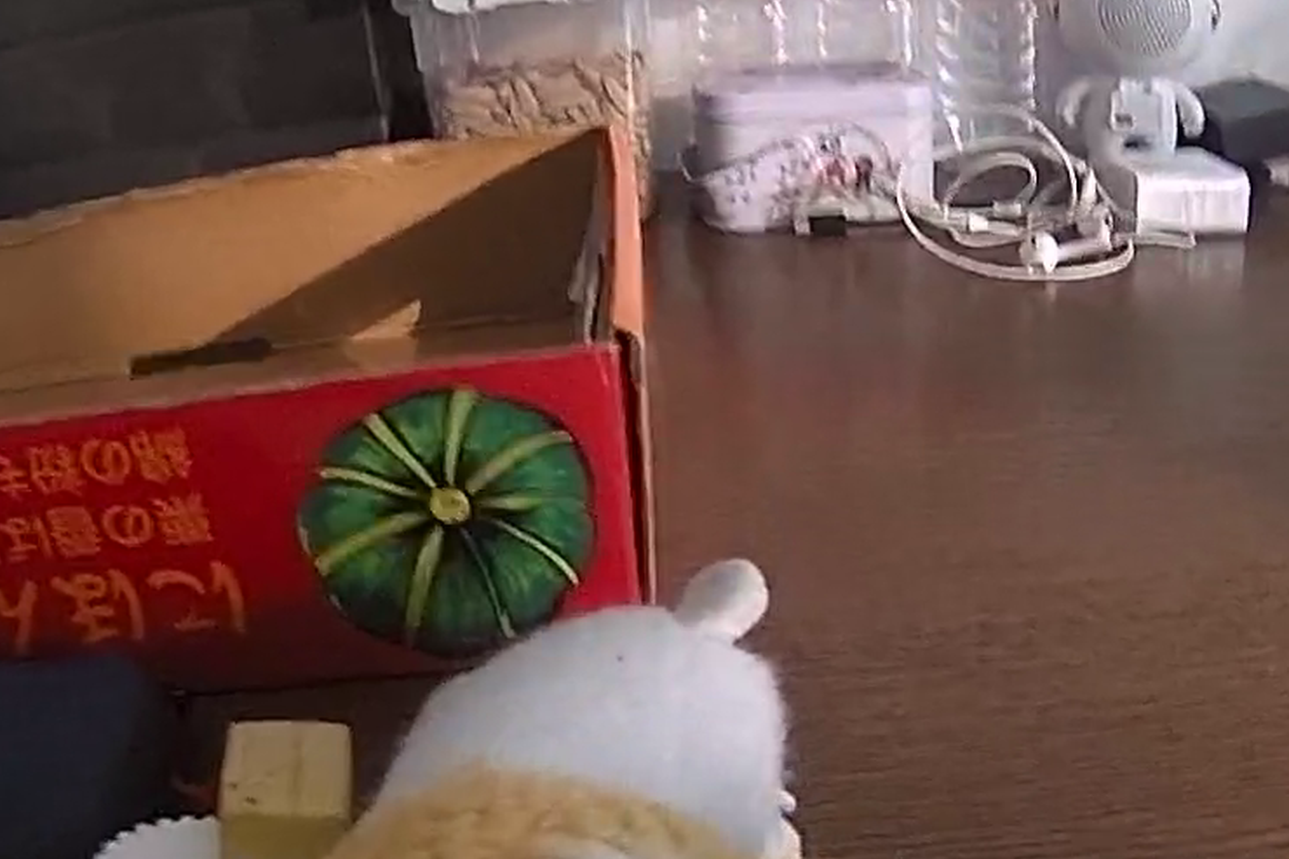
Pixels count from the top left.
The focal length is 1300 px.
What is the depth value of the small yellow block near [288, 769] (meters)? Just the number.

0.203

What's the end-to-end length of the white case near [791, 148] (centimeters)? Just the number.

10.5

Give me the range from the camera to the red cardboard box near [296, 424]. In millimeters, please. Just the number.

236

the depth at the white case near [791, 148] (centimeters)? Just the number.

53.9

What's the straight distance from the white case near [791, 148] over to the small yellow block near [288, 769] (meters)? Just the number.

0.412

